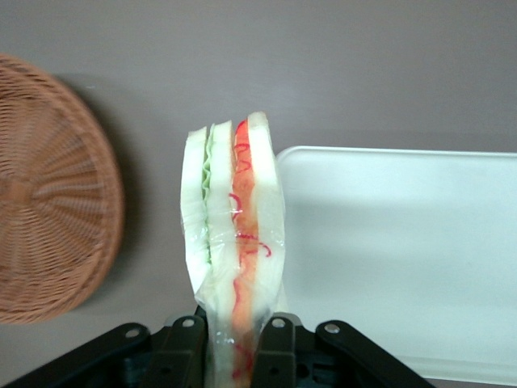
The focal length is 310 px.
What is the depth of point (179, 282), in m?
0.385
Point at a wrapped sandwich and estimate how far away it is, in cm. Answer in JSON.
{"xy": [233, 234], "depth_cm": 13.8}
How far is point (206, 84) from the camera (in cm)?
34.6
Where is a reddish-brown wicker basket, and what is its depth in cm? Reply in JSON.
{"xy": [48, 210], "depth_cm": 36.9}
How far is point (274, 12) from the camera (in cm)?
32.9
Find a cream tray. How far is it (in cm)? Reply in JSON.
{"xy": [404, 250], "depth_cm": 35.4}
